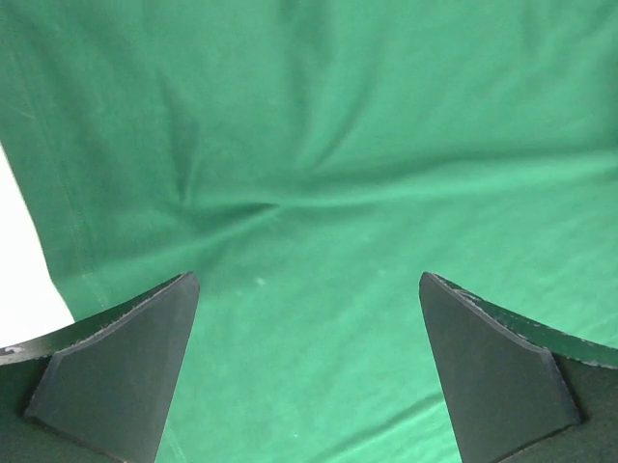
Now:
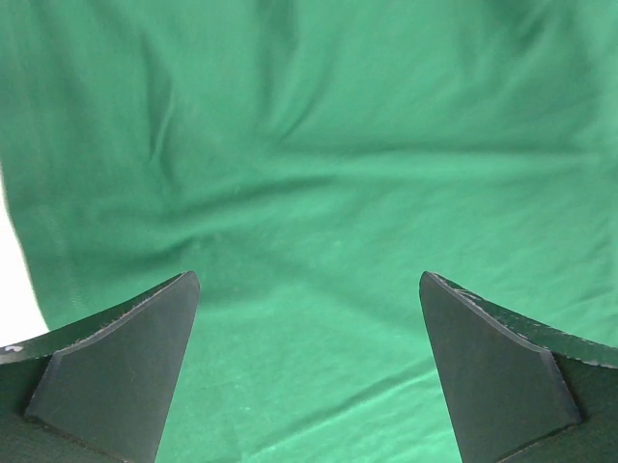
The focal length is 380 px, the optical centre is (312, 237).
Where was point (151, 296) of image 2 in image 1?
on the gripper
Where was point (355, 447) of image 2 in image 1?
[398, 460]
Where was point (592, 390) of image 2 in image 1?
on the gripper
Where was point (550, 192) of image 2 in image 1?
out of view
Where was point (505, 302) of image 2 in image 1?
[558, 312]
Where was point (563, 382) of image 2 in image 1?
on the gripper
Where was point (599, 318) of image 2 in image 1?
out of view
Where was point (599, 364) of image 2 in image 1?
on the gripper
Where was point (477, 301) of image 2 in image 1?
on the gripper
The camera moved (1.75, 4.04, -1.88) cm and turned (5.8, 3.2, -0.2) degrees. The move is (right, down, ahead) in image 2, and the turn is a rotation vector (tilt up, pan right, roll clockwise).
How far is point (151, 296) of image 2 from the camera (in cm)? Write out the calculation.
In image 1: it moves with the camera, so can't triangulate
Depth ≈ 11.5 cm
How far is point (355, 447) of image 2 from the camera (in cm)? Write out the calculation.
In image 1: (398, 460)
Lens distortion: small
Corrected for the turn = (398, 460) rotated by (-5.8, -3.2, 0.2) degrees = (380, 512)
Parallax in y = 512 − 447 = 65 px
Pixels from centre = 512 − 237 = 275 px
Depth = (focal length × move down − pixels from centre × move ahead) ÷ parallax = (380 × 4.04 − 275 × (-1.88)) ÷ 65 = (1535.2 − (-517)) ÷ 65 = 2052.2 ÷ 65 = 31.6 cm
